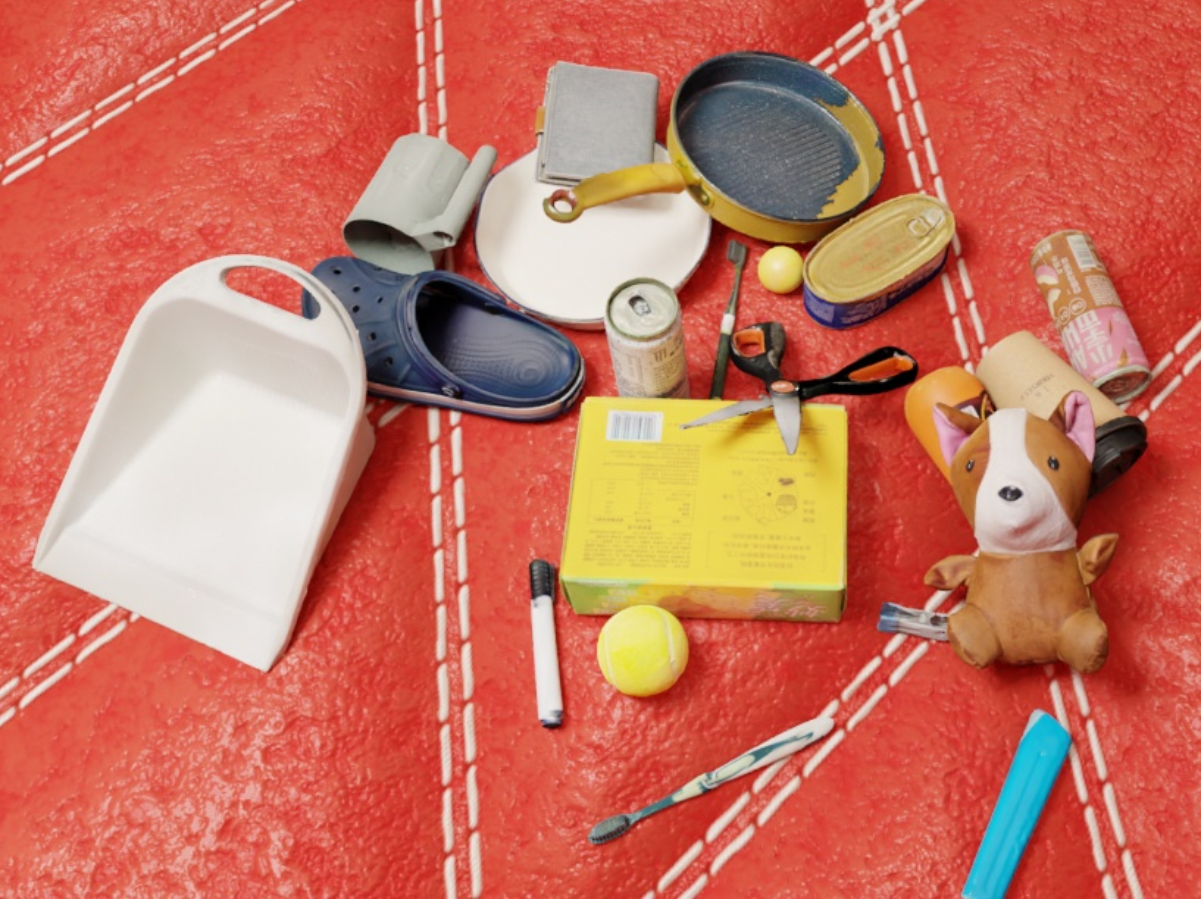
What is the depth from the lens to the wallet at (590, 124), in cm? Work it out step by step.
Edges: (569, 62), (569, 186)
Physical span across the view ≈ 10.9 cm
Span in the image = 186 − 62 = 124 px
Focal length ≈ 1350 px
Depth = focal length × physical span ÷ span in the image = 1350 × 10.9 ÷ 124 = 118.7 cm
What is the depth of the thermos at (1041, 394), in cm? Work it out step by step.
Edges: (994, 344), (1130, 468)
Physical span across the view ≈ 14.6 cm
Span in the image = √((1130 − 994)² + (468 − 344)²) = 184 px
Depth = focal length × physical span ÷ span in the image = 1350 × 14.6 ÷ 184 = 107.1 cm
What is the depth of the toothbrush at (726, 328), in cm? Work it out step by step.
Edges: (738, 242), (716, 399)
Physical span across the view ≈ 13.5 cm
Span in the image = √((738 − 716)² + (399 − 242)²) = 159 px
Depth = focal length × physical span ÷ span in the image = 1350 × 13.5 ÷ 159 = 114.6 cm
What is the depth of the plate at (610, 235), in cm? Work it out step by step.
Edges: (477, 211), (693, 274)
Physical span across the view ≈ 19.7 cm
Span in the image = √((693 − 477)² + (274 − 211)²) = 225 px
Depth = focal length × physical span ÷ span in the image = 1350 × 19.7 ÷ 225 = 118.2 cm
